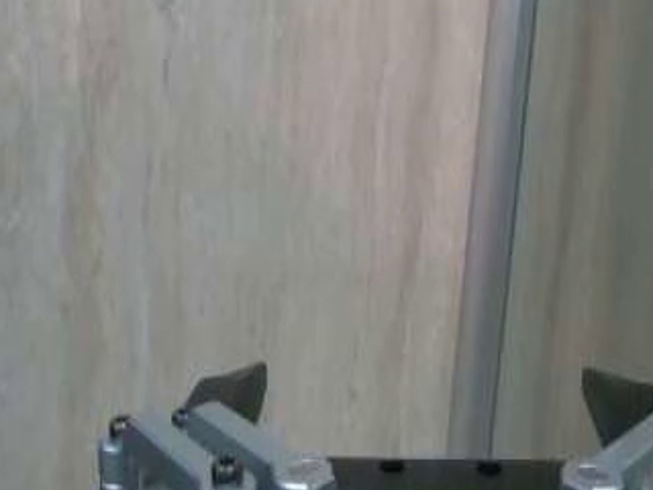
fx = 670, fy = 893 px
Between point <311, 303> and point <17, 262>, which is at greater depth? point <311, 303>
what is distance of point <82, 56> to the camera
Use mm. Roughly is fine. 506
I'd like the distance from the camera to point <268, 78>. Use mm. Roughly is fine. 581
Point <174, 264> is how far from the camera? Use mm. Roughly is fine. 572
